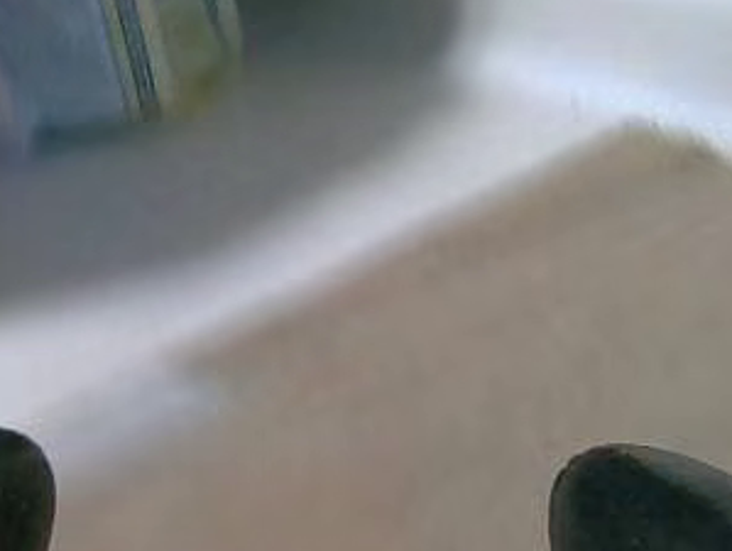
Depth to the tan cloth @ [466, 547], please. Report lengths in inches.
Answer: approximately 6.0 inches
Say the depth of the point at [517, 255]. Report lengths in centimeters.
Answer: approximately 22.7 centimeters
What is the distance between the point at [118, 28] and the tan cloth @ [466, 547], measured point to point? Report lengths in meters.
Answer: approximately 0.205 meters
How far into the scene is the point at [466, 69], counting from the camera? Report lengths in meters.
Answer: approximately 0.322 meters
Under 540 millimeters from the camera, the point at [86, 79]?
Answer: yes
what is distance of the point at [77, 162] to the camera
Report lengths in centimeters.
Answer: approximately 29.7 centimeters
